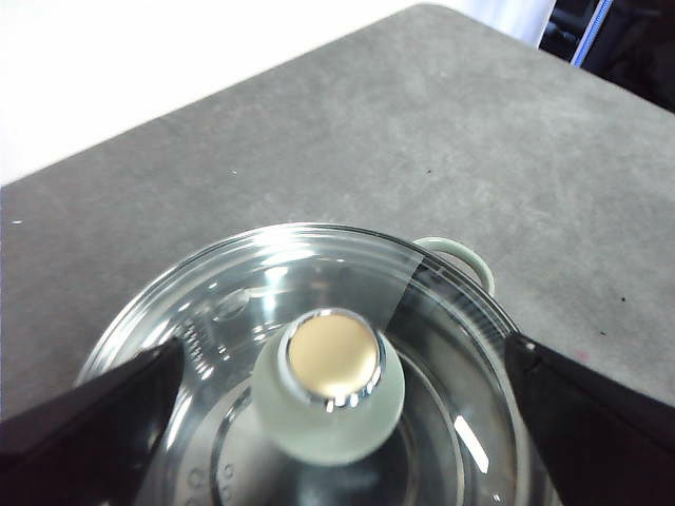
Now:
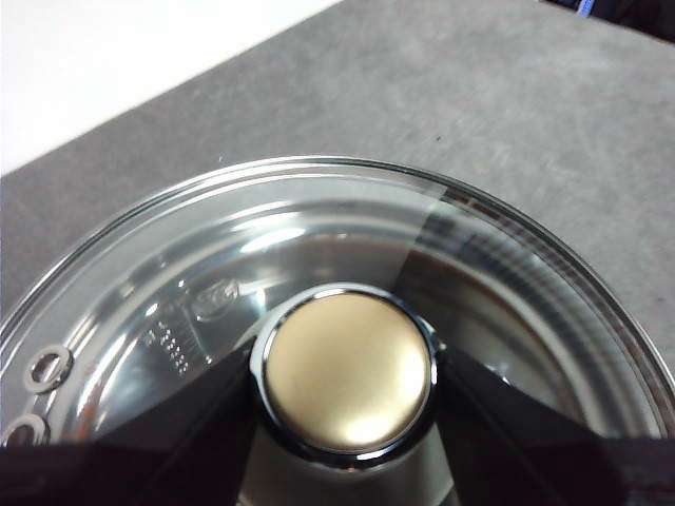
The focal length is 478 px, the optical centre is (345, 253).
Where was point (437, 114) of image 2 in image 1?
[430, 148]
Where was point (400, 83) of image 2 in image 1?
[401, 116]
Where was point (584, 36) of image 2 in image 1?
[572, 86]
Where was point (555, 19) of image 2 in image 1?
[548, 67]
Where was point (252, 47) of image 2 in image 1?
[270, 69]
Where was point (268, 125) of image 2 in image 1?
[279, 145]
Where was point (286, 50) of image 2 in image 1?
[301, 74]
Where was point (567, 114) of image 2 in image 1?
[546, 159]
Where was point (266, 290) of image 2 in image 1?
[275, 304]
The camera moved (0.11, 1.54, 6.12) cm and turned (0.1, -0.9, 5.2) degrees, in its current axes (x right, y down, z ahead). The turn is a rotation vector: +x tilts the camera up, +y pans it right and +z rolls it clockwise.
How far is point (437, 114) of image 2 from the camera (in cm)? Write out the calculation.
Match in image 1: (430, 148)
Lens distortion: small
Corrected for the turn = (430, 148) rotated by (-0.1, 0.9, -5.2) degrees = (428, 141)
Disparity in y = 141 - 114 = 27 px
Pixels from centre = 141 - 253 = -112 px
Depth = (focal length · move down - pixels from centre · move ahead) / disparity = (478 · 1.54 - (-112) · 6.12) / 27 = (736.12 - (-685.44)) / 27 = 1421.56 / 27 = 52.7 cm
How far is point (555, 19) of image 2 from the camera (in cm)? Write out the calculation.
Match in image 1: (548, 67)
Lens distortion: small
Corrected for the turn = (548, 67) rotated by (-0.1, 0.9, -5.2) degrees = (539, 49)
Disparity in y = 49 - 19 = 30 px
Pixels from centre = 49 - 253 = -204 px
Depth = (focal length · move down - pixels from centre · move ahead) / disparity = (478 · 1.54 - (-204) · 6.12) / 30 = (736.12 - (-1248.48)) / 30 = 1984.6 / 30 = 66.2 cm
